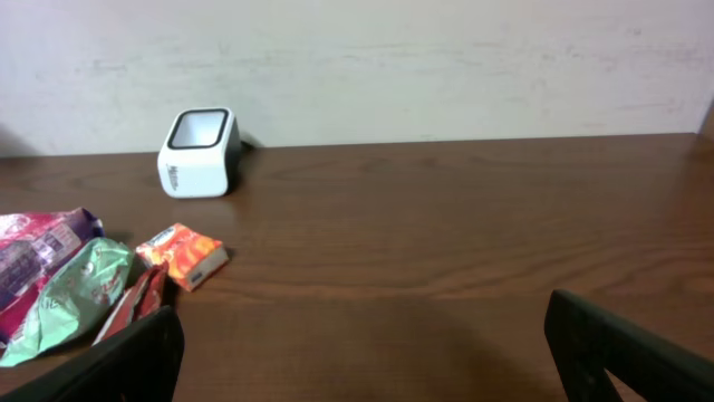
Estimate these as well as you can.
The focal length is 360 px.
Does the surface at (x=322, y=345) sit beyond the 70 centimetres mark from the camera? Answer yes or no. No.
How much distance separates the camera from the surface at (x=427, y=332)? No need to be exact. About 29 centimetres.
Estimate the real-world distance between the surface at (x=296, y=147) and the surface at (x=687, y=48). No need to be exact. About 61 centimetres.
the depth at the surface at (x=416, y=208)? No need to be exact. About 44 centimetres.
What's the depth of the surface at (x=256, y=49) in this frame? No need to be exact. About 54 centimetres.
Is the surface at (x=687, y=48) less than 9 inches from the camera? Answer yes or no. No.
